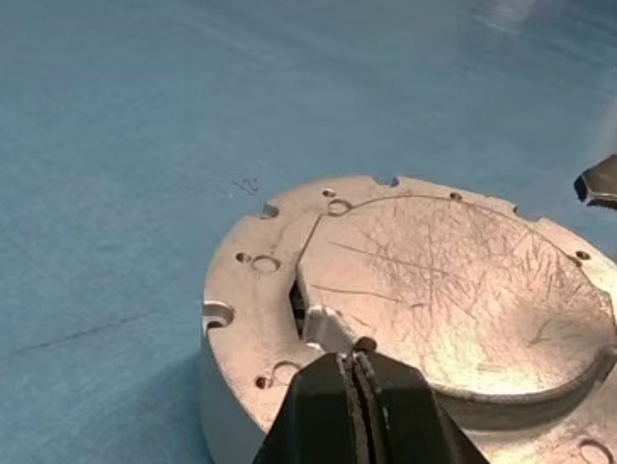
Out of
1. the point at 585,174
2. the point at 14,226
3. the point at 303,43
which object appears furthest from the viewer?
the point at 303,43

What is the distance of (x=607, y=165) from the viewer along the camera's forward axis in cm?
14.4

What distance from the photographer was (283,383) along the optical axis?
0.363 feet

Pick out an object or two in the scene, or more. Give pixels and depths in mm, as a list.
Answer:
- lid [458, 281]: 132 mm

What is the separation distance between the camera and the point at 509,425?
11.2 centimetres

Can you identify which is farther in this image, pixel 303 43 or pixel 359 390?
pixel 303 43

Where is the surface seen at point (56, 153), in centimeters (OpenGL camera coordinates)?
(-8.5, 2.6, -22.7)

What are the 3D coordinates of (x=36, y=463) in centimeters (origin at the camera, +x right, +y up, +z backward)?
(-5.2, -4.4, -12.2)

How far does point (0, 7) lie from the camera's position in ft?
1.155

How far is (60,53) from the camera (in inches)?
12.16

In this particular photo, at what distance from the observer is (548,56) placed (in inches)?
19.70

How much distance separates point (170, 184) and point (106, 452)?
4.52 inches

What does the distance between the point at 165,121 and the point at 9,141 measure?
6.2cm

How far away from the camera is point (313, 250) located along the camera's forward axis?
0.435ft

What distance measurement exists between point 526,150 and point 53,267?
0.243 metres

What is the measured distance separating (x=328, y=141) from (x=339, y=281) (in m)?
0.169

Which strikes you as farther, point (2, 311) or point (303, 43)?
point (303, 43)

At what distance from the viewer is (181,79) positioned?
314mm
